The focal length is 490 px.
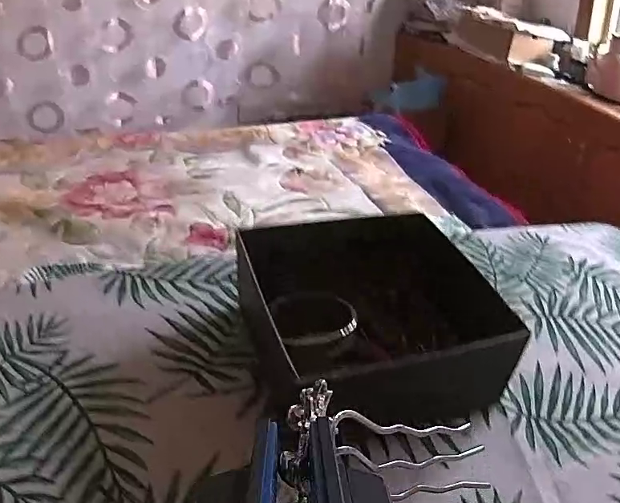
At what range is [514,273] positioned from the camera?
0.378 metres

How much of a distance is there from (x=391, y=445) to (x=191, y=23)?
77.91 inches

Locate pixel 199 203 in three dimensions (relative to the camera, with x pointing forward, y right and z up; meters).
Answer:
(1.042, -0.236, 0.107)

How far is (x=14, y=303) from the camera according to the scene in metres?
0.305

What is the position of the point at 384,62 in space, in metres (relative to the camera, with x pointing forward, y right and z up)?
(2.205, 0.353, 0.904)

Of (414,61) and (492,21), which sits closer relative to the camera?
(492,21)

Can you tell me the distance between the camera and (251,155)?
4.198ft

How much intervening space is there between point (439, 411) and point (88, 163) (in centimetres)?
119.5

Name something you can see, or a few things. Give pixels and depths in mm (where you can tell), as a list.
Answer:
- open black box (455, 357): 216 mm
- cluttered wooden sideboard (615, 117): 1249 mm
- bangle (314, 321)
- silver hair comb (407, 461): 226 mm

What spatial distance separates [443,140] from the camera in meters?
1.971

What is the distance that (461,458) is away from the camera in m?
0.229

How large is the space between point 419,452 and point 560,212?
1523 mm

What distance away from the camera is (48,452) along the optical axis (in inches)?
8.26

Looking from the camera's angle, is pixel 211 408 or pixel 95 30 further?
pixel 95 30

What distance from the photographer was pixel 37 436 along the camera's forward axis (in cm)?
21.7

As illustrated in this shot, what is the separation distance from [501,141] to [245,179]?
1.053 metres

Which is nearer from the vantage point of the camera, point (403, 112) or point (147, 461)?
point (147, 461)

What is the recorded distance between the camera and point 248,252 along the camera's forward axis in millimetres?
295
